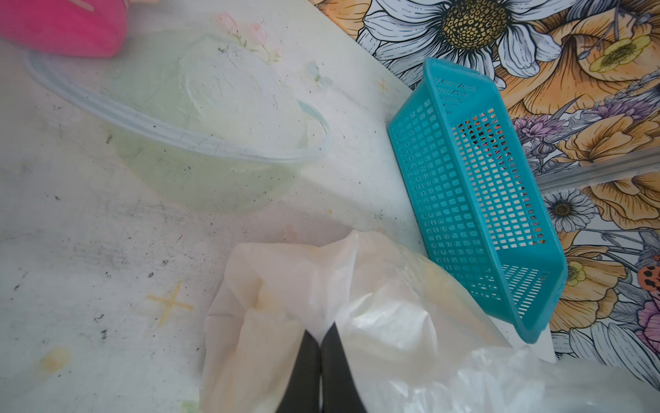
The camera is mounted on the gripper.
**What's the range from the camera to the spot at pixel x=369, y=105? [centimeters] Just the number.**
38.7

**the depth at the spot at pixel x=315, y=212? [centimeters] Just the number.**
27.5

**What depth does the camera see the spot at pixel x=70, y=27 at? [centimeters] Just the number.**
15.0

**Along the viewing direction, how far away is the spot at pixel x=588, y=227? [centimeters] Just the number.**
62.5

**Checking: how far is the spot at pixel x=361, y=39 from my camera right now? [centimeters] Just the number.**
44.0

**How far back from the lens is the spot at pixel x=246, y=108? [centimeters] Just the number.**
25.9

**Where along the depth axis is the spot at pixel x=523, y=120, counting from the camera? [centimeters] Just the number.**
54.2

**Distance of the spot at pixel x=523, y=120 relative to the spot at pixel x=246, y=108? [centimeters] Just the number.**
62.9

